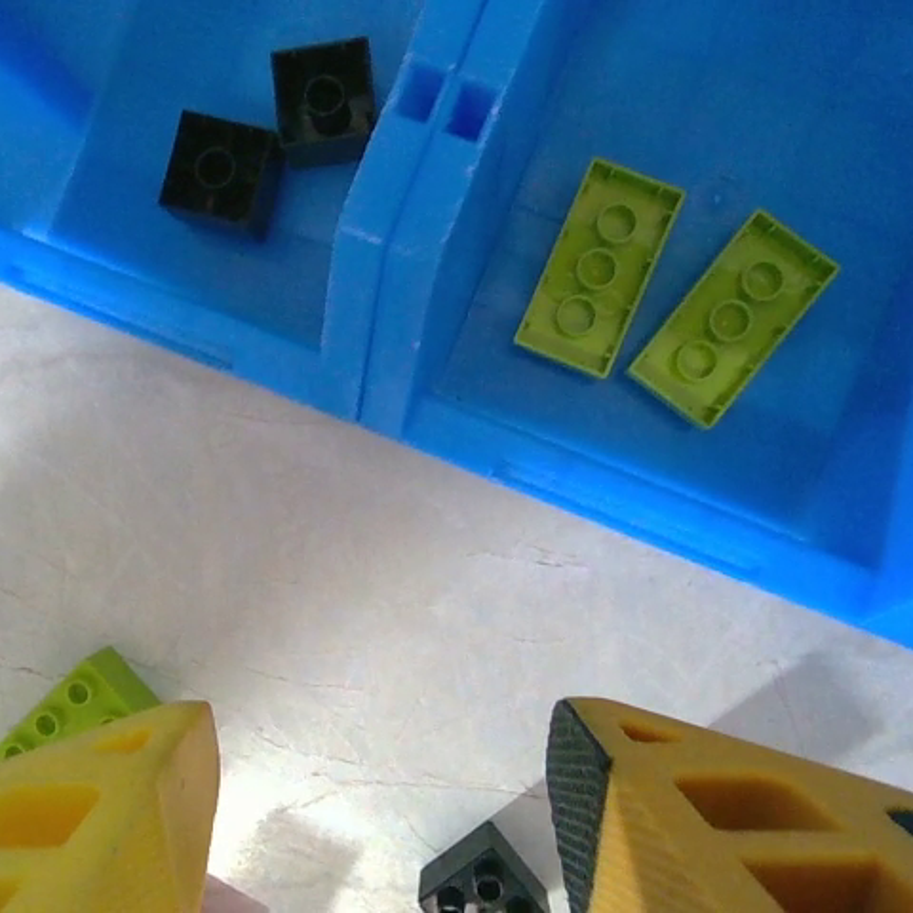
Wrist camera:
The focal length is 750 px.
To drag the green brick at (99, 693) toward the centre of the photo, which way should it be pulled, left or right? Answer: right
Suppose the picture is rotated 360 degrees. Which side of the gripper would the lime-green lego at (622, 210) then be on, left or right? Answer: right
